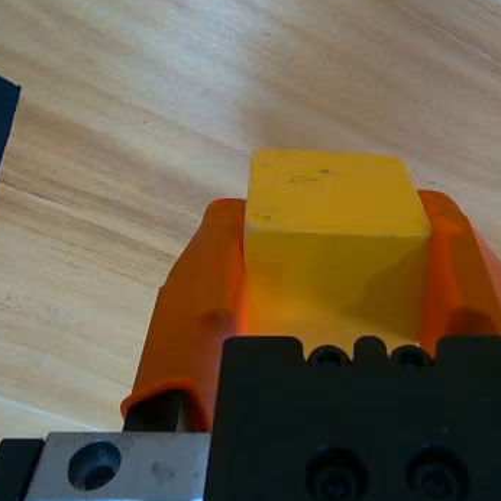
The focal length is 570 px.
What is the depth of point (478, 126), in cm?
17.5
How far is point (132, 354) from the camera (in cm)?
21.5
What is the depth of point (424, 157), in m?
0.180
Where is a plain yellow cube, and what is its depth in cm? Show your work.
Location: (336, 220)
Edge pixels: (245, 251), (427, 251)
Apparent size = 427 - 245 = 182 px
True size ≈ 3.9 cm
Depth = focal length · true size / apparent size = 570 · 3.9 / 182 = 12.2 cm
